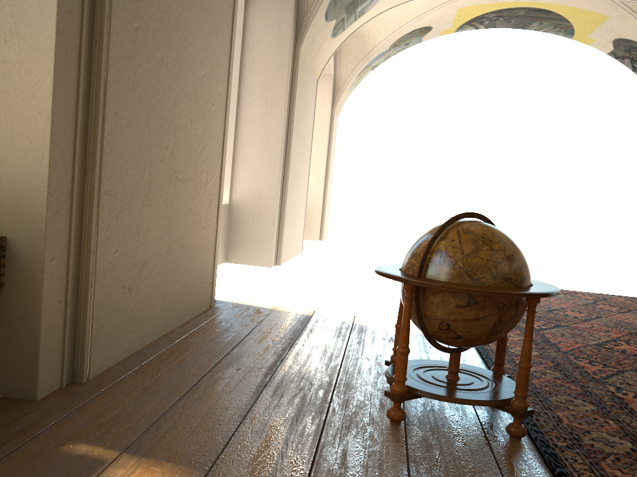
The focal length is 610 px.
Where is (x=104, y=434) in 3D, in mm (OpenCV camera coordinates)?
(-1216, 1114, 3437)

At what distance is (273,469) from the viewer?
3203mm

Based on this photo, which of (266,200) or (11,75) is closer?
(11,75)

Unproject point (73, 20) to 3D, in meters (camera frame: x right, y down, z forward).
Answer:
(-1.55, -1.37, 3.86)

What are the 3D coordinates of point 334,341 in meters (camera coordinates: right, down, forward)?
(0.16, 1.05, 6.16)

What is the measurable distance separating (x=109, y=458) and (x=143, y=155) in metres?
2.56

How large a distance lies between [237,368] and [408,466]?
1.95m

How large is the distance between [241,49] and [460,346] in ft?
28.6

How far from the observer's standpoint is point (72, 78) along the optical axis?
3911 mm

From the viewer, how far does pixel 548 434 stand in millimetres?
4041

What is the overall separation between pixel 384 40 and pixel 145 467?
17.1 m

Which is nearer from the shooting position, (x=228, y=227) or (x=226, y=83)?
(x=226, y=83)

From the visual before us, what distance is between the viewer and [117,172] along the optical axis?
4484mm

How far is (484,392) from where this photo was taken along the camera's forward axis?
4.13 m

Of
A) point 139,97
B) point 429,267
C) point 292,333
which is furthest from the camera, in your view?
point 292,333

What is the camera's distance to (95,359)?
14.5 ft

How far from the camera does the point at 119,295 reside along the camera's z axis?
4.71 meters

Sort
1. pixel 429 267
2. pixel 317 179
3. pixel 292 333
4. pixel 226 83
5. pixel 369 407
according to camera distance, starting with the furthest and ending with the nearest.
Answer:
pixel 317 179 → pixel 226 83 → pixel 292 333 → pixel 369 407 → pixel 429 267

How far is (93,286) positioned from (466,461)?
8.92ft

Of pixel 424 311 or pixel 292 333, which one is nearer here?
pixel 424 311

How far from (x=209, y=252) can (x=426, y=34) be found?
596 inches

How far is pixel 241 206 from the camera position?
458 inches

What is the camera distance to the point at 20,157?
375 cm
